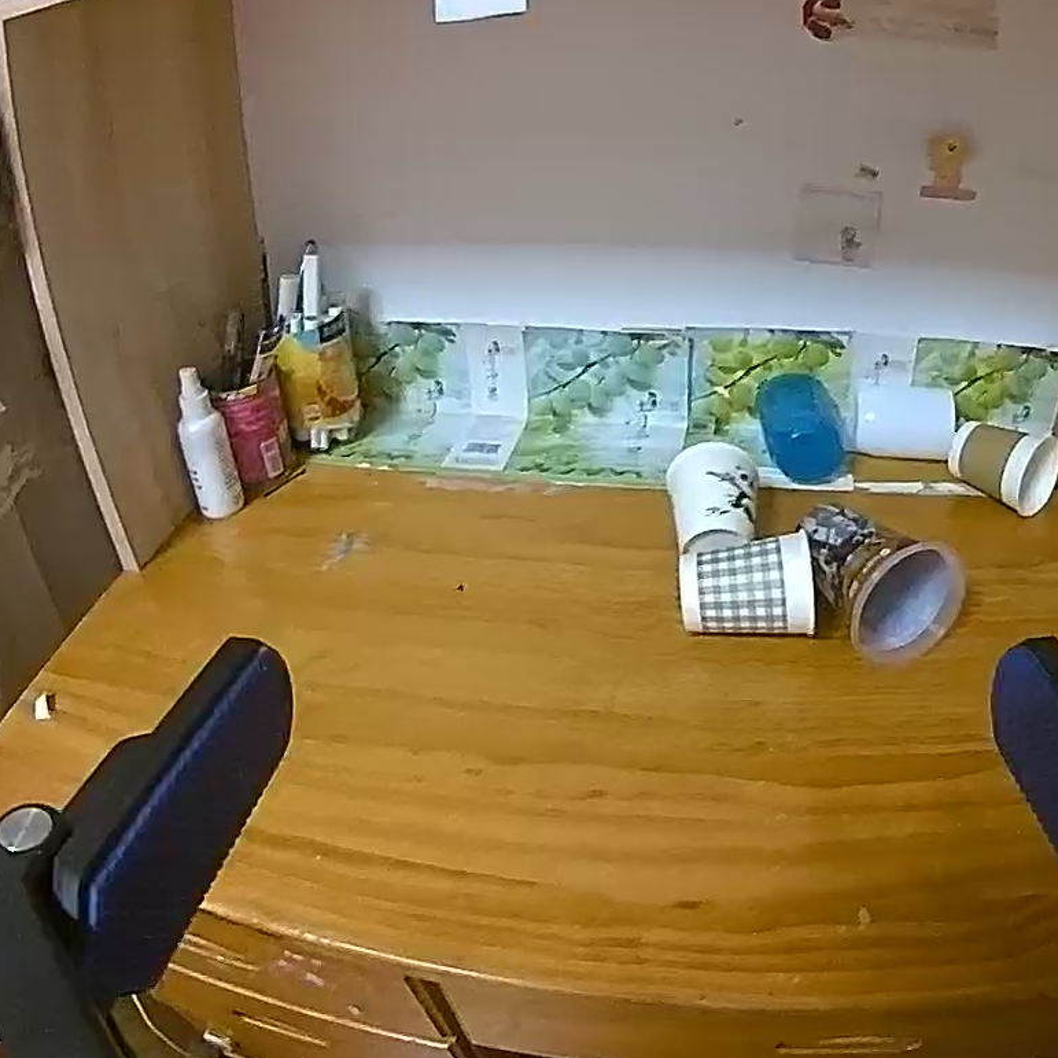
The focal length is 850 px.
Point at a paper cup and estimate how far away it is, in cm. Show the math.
Location: (756, 590)
Opposite edges: (679, 583), (814, 583)
Size in the image = 814 - 679 = 135 px
Physical size: about 8.9 cm
Depth = focal length * physical size / size in the image = 850 * 8.9 / 135 = 56.0 cm
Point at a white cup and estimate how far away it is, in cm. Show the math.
Location: (711, 479)
Opposite edges: (671, 502), (756, 486)
Size in the image = sqrt((756 - 671)^2 + (502 - 486)^2) = 86 px
Physical size: about 6.6 cm
Depth = focal length * physical size / size in the image = 850 * 6.6 / 86 = 65.2 cm
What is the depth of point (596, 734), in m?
0.490
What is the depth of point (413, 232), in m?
0.771
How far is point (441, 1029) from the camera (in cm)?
43.3
